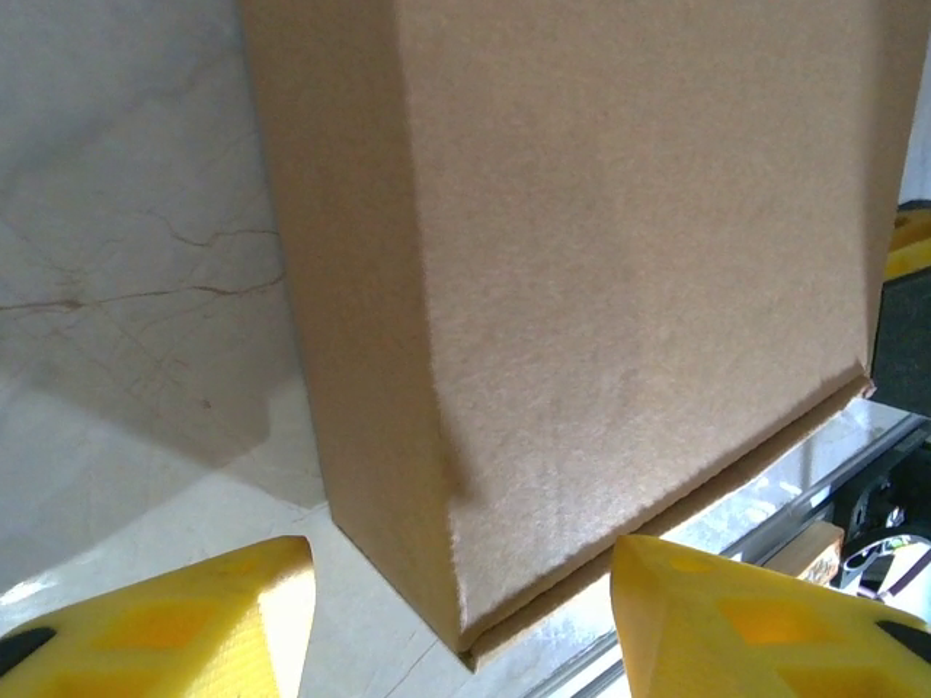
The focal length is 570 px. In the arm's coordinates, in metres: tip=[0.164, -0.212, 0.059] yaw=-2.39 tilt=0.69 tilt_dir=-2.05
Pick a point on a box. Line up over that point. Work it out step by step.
Box: pixel (611, 291)
Where the gripper would land: (462, 566)
Offset right in the image ≈ 0.025 m
Offset up in the image ≈ 0.044 m
Image right, in the arm's axes = (cos(yaw), sin(yaw)) = (cos(-2.39), sin(-2.39)) = (-0.731, -0.683)
Image up, in the arm's axes = (-sin(yaw), cos(yaw)) = (0.683, -0.731)
Move = offset right × image right + offset up × image up = 0.025 × (-0.731, -0.683) + 0.044 × (0.683, -0.731) = (0.012, -0.049) m
New position = tip + move = (0.164, -0.212) + (0.012, -0.049) = (0.176, -0.261) m
Length of the move = √(0.012² + (-0.049)²) = 0.050 m
Lined up before moving (within 0.02 m)? 0.050 ≥ 0.02, so no
